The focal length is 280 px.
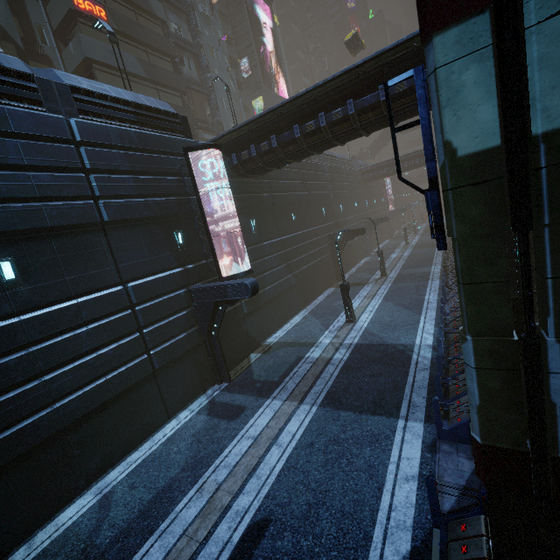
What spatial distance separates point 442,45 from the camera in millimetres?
4609

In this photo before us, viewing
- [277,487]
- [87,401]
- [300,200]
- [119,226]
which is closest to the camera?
[277,487]

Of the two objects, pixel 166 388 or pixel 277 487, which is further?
pixel 166 388

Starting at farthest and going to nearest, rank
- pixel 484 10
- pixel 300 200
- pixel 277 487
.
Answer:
pixel 300 200, pixel 277 487, pixel 484 10

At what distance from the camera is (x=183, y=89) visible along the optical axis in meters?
26.6

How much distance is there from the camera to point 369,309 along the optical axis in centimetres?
1886

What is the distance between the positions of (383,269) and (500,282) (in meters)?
21.6

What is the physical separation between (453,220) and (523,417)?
13.5ft

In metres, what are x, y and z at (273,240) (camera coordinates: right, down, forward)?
(-0.46, -2.78, 19.56)

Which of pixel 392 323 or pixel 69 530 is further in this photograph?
pixel 392 323

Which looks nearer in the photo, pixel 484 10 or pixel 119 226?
pixel 484 10

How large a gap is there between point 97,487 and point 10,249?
25.8 ft

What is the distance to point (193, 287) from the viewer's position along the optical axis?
12.7 m

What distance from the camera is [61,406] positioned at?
337 inches

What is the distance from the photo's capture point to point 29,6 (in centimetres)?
1953

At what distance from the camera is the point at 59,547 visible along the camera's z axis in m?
7.31

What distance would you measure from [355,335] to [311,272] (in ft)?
30.9

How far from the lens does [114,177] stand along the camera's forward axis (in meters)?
10.6

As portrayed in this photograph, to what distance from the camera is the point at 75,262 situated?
31.0ft

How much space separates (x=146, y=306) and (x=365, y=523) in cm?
976

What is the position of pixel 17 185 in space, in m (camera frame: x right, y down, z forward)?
(-7.68, -2.76, 8.21)

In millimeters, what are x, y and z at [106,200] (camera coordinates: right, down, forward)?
(-6397, -2917, 10312)

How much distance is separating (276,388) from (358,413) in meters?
3.87
